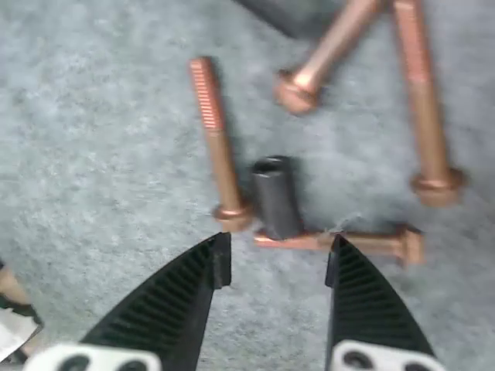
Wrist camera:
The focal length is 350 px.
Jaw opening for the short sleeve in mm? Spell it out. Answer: seventeen millimetres
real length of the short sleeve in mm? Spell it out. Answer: thirty-eight millimetres
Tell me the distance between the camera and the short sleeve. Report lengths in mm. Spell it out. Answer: one hundred forty-seven millimetres
